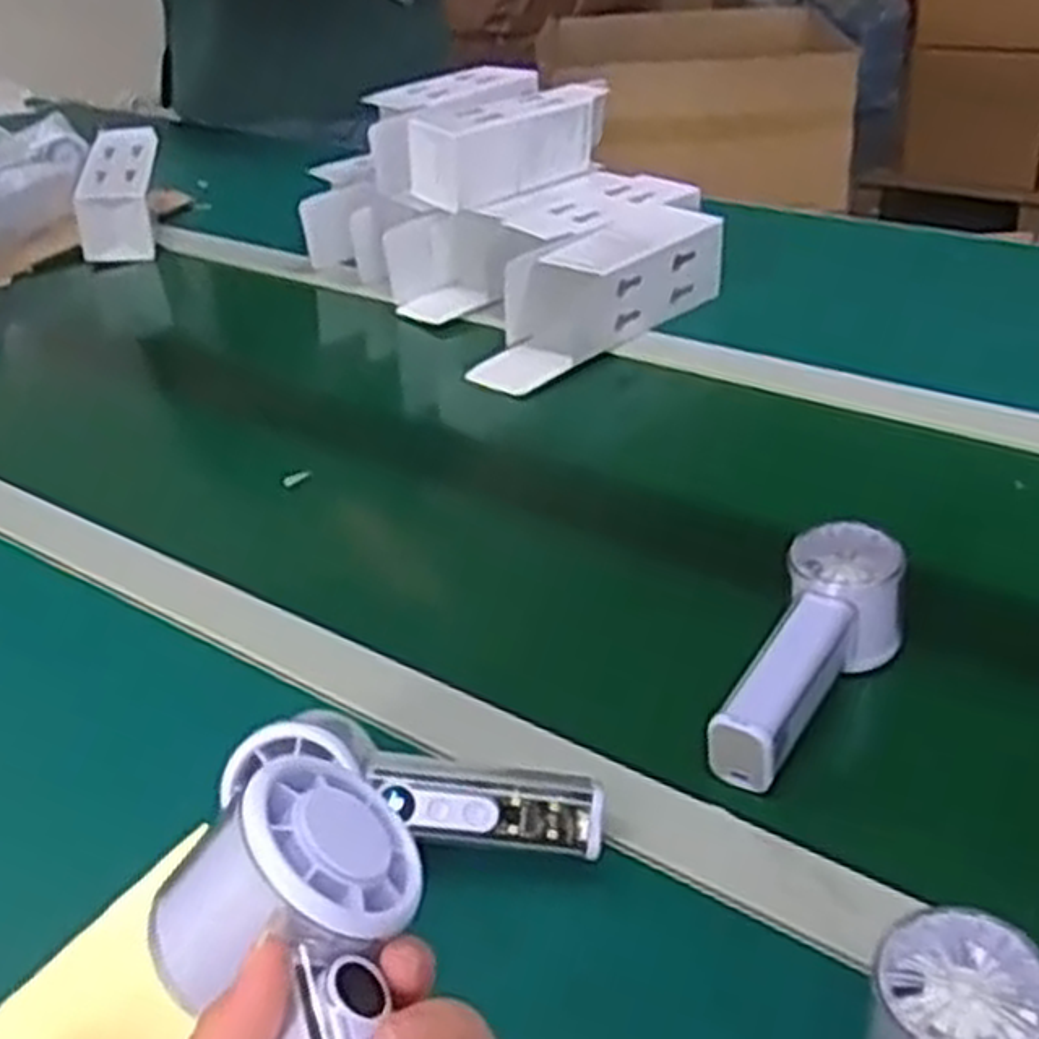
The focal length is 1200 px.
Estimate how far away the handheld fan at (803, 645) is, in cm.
57.6
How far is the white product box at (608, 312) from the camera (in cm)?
99.8
